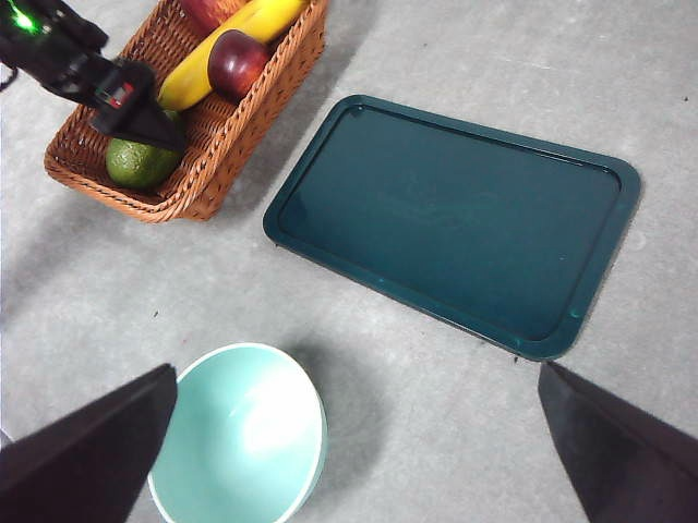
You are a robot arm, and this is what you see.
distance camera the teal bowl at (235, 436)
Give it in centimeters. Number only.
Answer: 36.6
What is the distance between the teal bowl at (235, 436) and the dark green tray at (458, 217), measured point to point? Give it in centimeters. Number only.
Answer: 23.8
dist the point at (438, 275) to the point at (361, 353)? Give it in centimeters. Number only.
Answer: 8.3
